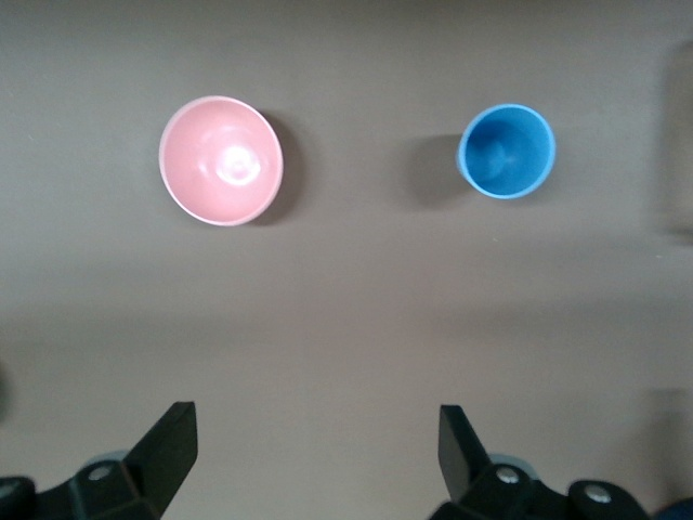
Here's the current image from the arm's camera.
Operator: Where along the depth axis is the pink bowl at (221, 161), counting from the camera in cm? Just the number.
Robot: 49.3
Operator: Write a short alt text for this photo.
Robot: Two small containers on a plain grey surface
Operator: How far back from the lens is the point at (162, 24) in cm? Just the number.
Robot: 47.9
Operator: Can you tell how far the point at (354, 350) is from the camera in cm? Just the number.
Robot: 53.5
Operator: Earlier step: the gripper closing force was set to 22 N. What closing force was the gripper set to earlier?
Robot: 22 N
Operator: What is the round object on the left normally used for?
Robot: It is normally used for holding or serving food.
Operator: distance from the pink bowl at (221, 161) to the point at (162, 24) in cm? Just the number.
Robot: 16.9
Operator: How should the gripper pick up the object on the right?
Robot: Grip it gently by its sides or rim and keep it upright so it doesn't tip over.
